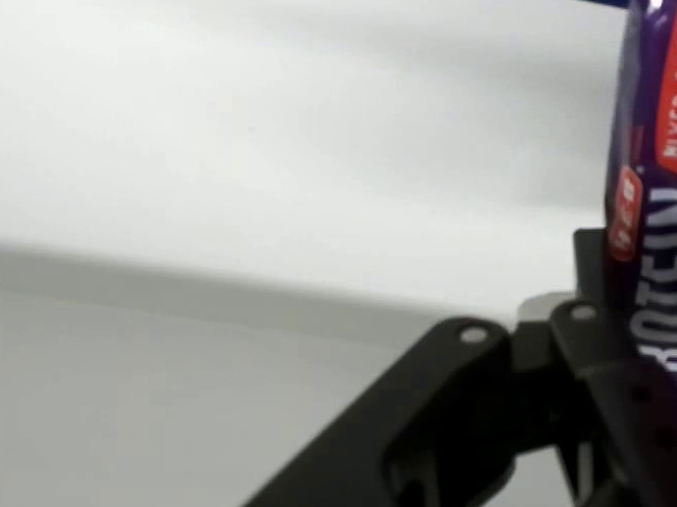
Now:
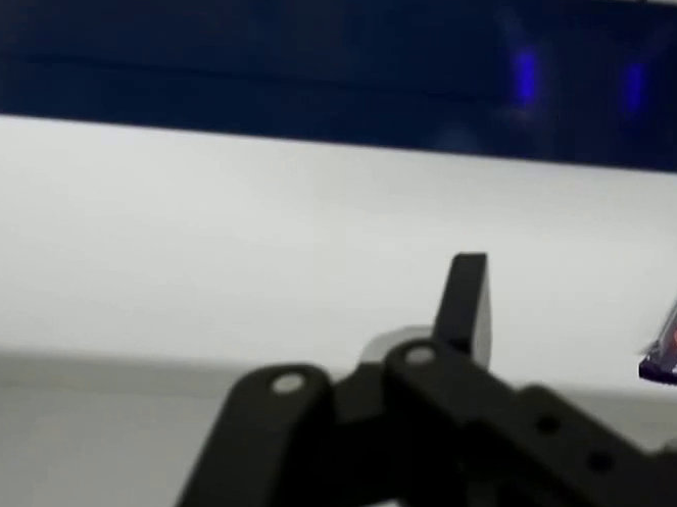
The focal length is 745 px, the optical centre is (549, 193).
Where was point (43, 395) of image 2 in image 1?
out of view
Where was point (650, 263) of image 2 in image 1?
[544, 140]
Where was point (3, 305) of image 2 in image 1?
out of view
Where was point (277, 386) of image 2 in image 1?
on the gripper
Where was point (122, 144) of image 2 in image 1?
out of view
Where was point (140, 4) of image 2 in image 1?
out of view
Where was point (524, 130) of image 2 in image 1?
out of view
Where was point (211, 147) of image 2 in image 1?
out of view
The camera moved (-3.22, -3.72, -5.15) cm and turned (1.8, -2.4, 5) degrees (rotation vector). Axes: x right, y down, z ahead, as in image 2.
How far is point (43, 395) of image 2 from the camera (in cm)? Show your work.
Same point in image 1: out of view, so can't triangulate
Depth ≈ 47.7 cm
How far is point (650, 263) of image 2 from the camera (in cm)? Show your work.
Same point in image 1: (544, 140)
Lens distortion: small
Corrected for the turn = (544, 140) rotated by (-1.8, 2.4, -5) degrees = (572, 163)
Shift in y = 163 - 263 = -100 px
Pixels from centre = 163 - 193 = -30 px
Depth = (focal length * move down - pixels from centre * move ahead) / shift = (745 * (-3.72) - (-30) * (-5.15)) / (-100) = (-2771.4 - 154.5) / (-100) = -2925.9 / (-100) = 29.3 cm
